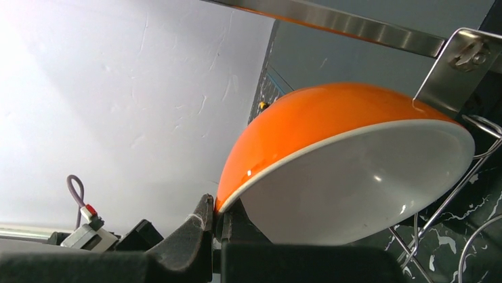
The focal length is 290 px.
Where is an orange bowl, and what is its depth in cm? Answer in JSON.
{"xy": [349, 155], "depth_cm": 16.8}
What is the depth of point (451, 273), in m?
0.201
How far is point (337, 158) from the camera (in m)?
0.170
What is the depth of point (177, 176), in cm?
95.4
